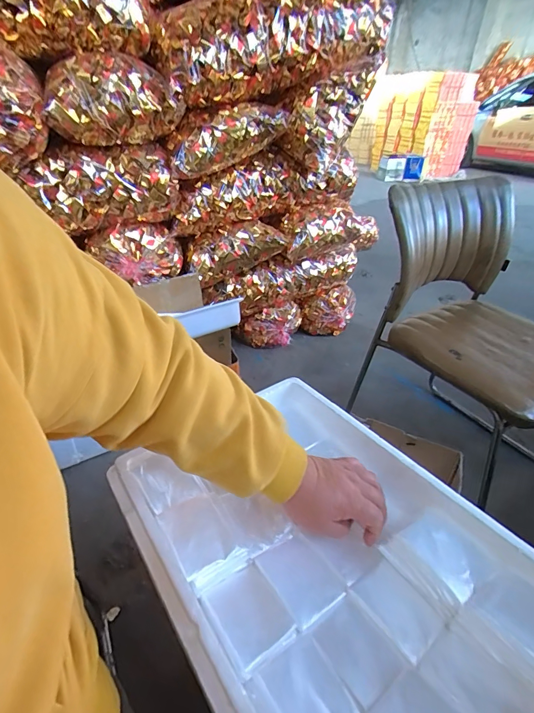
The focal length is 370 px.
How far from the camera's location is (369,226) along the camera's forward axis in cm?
241.9

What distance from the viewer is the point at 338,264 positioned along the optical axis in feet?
5.097

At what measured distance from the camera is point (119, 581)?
817mm

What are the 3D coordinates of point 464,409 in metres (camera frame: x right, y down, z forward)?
(0.720, 0.193, 1.341)

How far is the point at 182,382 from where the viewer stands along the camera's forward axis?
314 millimetres

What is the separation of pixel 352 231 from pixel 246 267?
0.452 meters

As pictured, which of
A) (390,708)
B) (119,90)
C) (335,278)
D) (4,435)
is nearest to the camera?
(4,435)

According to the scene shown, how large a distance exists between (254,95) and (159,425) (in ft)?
3.843

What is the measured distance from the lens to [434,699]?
32.2 centimetres

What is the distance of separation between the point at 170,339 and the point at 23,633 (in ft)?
0.644

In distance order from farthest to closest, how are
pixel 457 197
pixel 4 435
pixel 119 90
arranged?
pixel 457 197 > pixel 119 90 > pixel 4 435

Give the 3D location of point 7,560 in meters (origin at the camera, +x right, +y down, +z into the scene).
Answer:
(-0.105, 0.083, 0.150)

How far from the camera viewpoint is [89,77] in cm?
90.4

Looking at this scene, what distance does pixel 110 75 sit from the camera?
914 millimetres

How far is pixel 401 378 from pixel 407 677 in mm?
1175

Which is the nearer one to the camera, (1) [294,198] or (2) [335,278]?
(1) [294,198]

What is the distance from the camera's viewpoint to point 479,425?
1.305 metres

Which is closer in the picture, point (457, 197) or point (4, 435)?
point (4, 435)

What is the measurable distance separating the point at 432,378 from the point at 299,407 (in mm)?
972

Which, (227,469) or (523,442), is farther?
(523,442)

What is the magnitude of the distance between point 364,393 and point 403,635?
1.183 m

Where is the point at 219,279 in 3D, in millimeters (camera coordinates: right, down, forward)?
(-164, -264, 1264)

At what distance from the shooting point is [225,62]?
3.207 ft
